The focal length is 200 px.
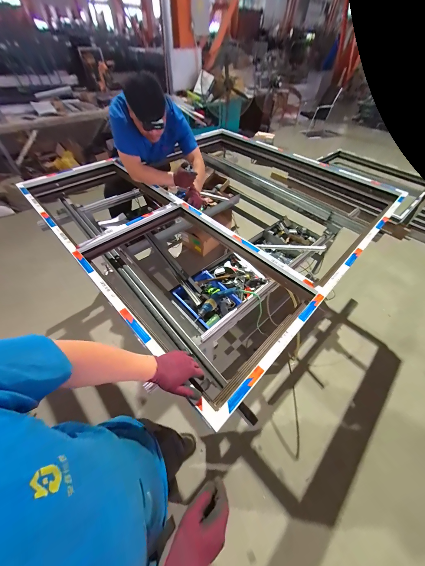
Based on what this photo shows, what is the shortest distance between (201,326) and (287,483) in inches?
38.75

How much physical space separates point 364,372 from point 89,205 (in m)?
2.45

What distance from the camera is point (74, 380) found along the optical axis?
0.42 meters

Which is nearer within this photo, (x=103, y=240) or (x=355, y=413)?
(x=103, y=240)

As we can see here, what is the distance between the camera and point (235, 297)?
120.8 centimetres

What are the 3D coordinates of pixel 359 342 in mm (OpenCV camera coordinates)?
(1208, 487, 1640)

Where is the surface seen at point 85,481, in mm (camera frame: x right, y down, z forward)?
(-155, 243, 246)

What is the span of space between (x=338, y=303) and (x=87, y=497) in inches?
89.83

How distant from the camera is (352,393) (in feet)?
4.56

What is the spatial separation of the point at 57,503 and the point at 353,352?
190.9cm

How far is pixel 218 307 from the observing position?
114.4cm

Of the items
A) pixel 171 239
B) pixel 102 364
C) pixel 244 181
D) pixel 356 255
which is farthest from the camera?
pixel 171 239

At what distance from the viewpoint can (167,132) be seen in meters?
1.34

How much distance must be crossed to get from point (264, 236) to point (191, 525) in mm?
1604

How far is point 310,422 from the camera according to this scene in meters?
1.31

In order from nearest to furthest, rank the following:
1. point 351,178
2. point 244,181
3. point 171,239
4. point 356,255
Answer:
point 356,255 → point 351,178 → point 244,181 → point 171,239

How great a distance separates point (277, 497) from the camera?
1.09 metres

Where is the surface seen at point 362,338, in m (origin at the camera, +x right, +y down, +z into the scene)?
(1.240, 0.461, 1.653)

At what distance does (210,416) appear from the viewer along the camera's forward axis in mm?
513

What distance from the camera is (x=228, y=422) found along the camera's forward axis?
4.196ft

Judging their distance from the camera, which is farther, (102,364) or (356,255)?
(356,255)

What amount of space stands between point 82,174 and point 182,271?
0.98m
